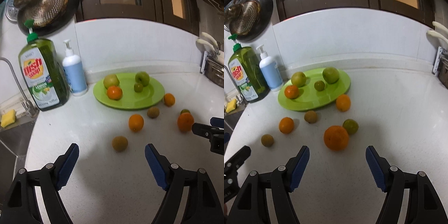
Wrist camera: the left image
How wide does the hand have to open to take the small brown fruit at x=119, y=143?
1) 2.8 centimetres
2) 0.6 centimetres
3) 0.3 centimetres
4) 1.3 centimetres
1)

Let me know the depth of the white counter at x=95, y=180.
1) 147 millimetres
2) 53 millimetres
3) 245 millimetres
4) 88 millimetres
1)

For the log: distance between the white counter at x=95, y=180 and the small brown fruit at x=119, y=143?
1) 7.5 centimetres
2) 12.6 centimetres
1)

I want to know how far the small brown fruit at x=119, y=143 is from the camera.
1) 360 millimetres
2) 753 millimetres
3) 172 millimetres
3)

